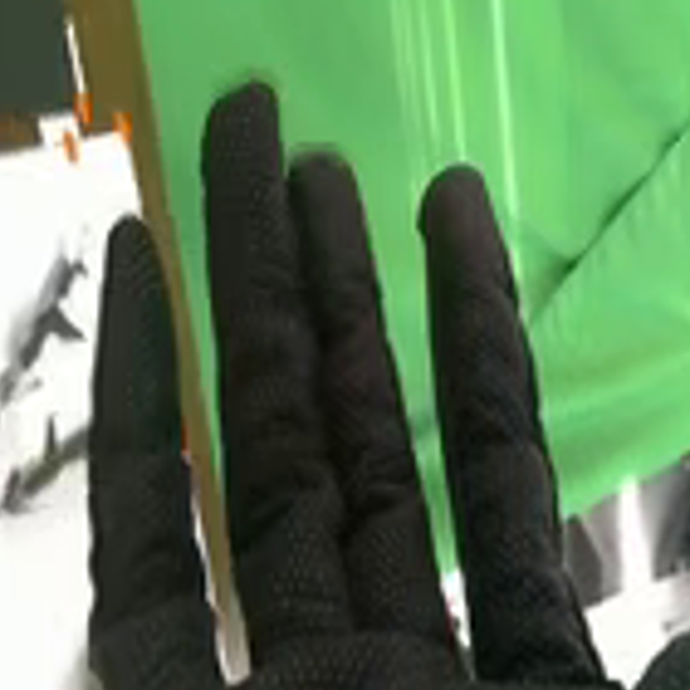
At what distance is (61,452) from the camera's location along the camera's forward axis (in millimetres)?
299

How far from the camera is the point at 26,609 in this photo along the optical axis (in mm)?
256

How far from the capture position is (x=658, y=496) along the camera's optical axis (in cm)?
396.1

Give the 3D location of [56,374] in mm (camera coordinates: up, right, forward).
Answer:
(-9, -154, 302)

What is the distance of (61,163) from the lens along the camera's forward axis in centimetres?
33.3

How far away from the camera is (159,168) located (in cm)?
49.8

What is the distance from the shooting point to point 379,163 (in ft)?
4.196

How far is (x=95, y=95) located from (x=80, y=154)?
0.042m

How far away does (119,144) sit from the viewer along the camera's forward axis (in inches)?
16.55

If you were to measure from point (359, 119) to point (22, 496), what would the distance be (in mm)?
1072

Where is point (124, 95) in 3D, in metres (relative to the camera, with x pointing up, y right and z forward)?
(0.109, -0.171, 0.440)

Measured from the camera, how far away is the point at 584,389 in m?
1.511

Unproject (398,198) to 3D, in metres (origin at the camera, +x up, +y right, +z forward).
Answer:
(0.191, 0.126, 1.287)

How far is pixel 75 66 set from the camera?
36.5cm
